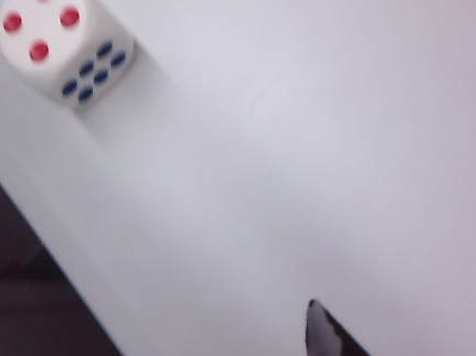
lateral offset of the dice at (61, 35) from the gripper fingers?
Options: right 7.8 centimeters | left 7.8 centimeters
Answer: left 7.8 centimeters
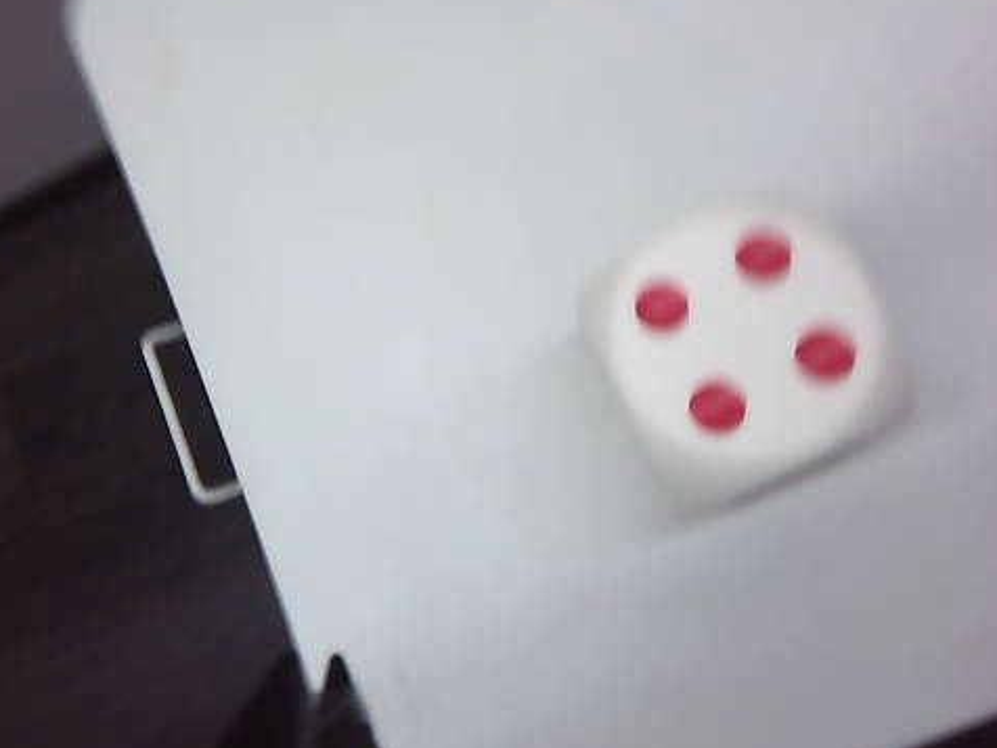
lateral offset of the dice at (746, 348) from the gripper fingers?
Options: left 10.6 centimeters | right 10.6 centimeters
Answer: right 10.6 centimeters
